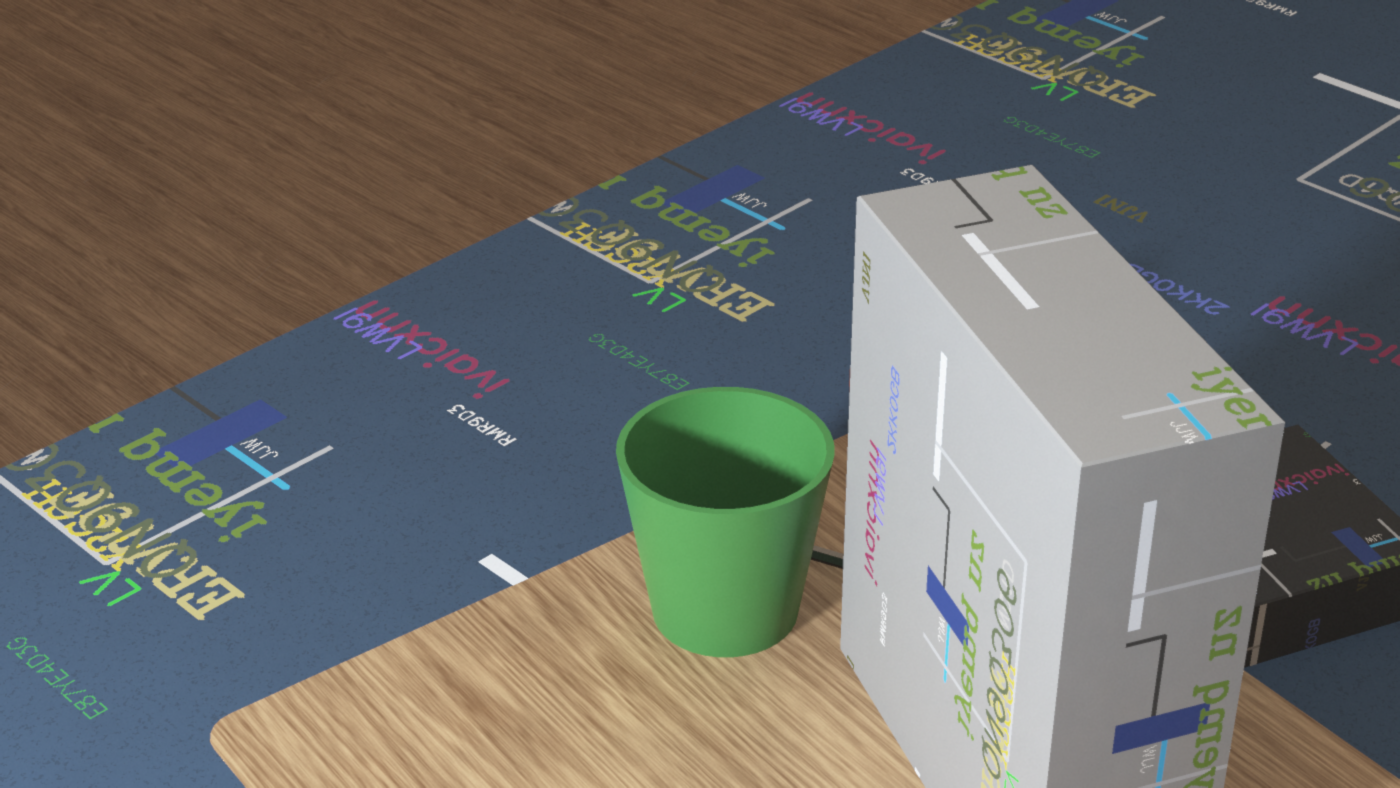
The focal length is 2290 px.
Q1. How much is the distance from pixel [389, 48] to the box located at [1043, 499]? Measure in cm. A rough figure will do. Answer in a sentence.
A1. Between pixel [389, 48] and the box located at [1043, 499], the distance is 228 centimeters.

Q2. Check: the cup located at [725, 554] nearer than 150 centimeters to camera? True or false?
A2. true

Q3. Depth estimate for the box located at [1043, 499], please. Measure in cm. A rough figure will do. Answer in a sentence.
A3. From the lens, the box located at [1043, 499] is about 65 centimeters away.

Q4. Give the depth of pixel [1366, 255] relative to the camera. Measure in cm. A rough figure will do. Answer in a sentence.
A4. The camera depth at pixel [1366, 255] is 109 centimeters.

